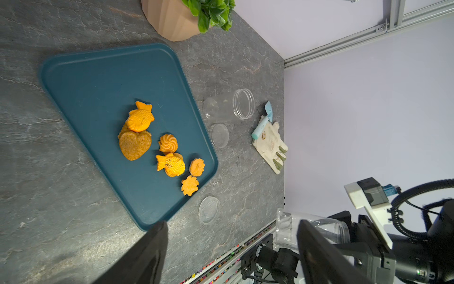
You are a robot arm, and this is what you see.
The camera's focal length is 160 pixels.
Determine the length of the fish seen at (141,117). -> 2.1 inches, roughly.
